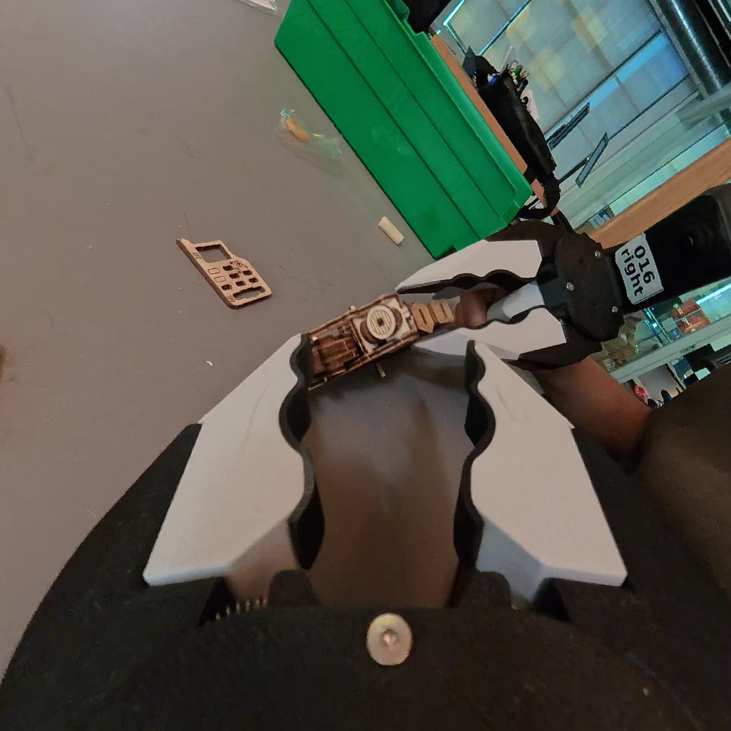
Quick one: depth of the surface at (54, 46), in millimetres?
Approximately 194 mm.
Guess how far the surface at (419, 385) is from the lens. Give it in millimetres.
Roughly 263 mm.
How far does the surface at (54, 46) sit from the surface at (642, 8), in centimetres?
Roughly 720.1 cm.
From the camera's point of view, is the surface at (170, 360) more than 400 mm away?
no
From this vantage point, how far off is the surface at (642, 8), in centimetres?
It's about 469.0 cm away.
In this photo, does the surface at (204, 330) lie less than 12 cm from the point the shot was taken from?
no
